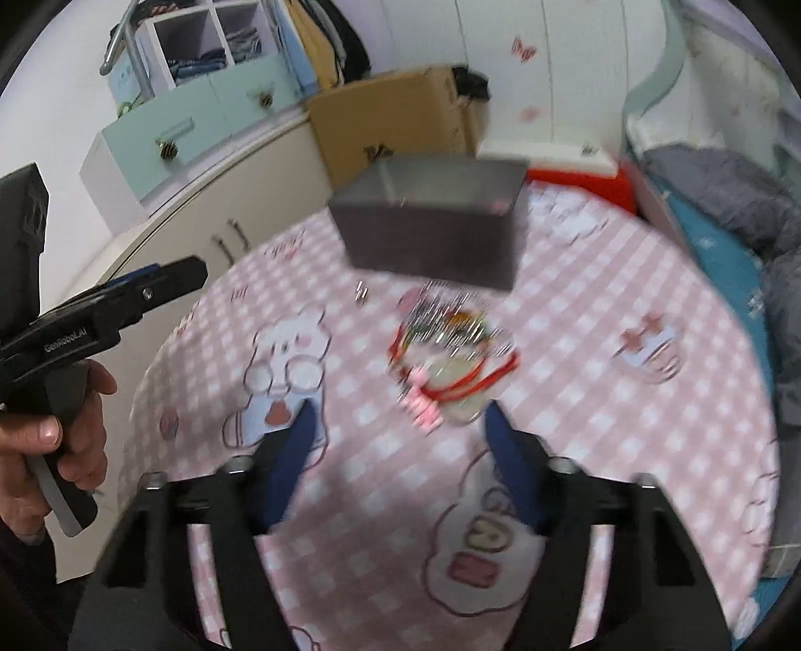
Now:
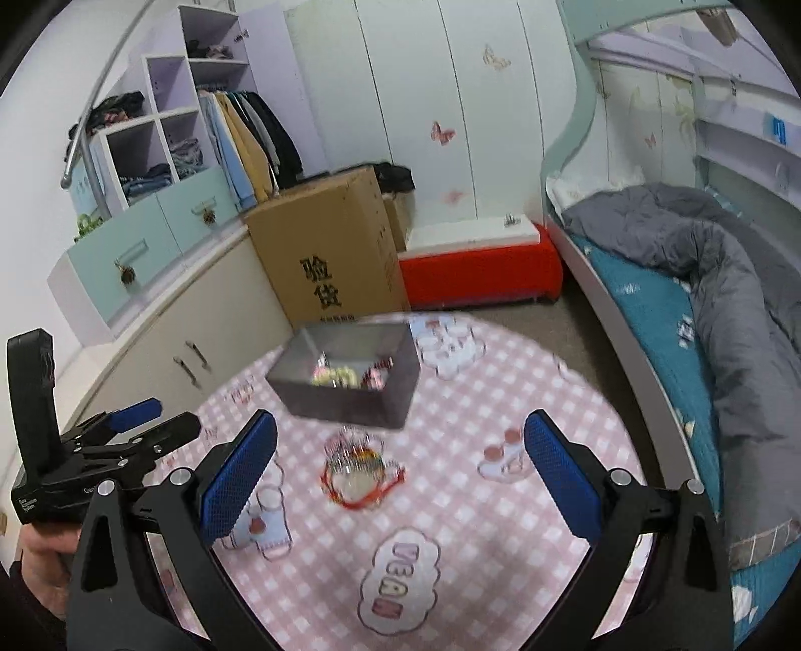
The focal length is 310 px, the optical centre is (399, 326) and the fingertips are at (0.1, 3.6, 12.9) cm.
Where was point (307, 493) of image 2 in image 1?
[363, 369]
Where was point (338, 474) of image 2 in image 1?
[417, 344]
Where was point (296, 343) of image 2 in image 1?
[369, 177]
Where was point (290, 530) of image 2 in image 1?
[328, 424]
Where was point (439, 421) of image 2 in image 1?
[559, 291]
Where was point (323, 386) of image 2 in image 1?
[415, 210]
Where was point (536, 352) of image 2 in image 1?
[661, 241]
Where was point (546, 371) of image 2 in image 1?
[674, 264]
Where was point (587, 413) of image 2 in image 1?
[721, 322]
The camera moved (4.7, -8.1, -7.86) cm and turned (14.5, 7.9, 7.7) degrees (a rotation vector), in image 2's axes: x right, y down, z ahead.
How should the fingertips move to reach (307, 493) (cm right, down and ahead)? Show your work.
In image 1: (363, 369)
Lens distortion: too large to triangulate
Depth by eye ≈ 25.9 cm
Right of the camera ≈ -8.9 cm
Down from the camera ≈ 16.1 cm
From the fingertips = (right, down, depth) − fingertips = (-8.9, 16.1, 25.9) − (0.1, 3.6, 12.9) = (-9.0, 12.5, 13.0) cm
If I closed now, would that point be between the fingertips? no
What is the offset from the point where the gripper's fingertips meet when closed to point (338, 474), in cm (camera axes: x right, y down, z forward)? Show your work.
In image 1: (417, 344)
Lens distortion: too large to triangulate
Depth by eye ≈ 27.0 cm
Right of the camera ≈ -5.9 cm
Down from the camera ≈ 14.3 cm
From the fingertips = (right, down, depth) − fingertips = (-5.9, 14.3, 27.0) − (0.1, 3.6, 12.9) = (-6.0, 10.7, 14.1) cm
If I closed now, would that point be between the fingertips? no
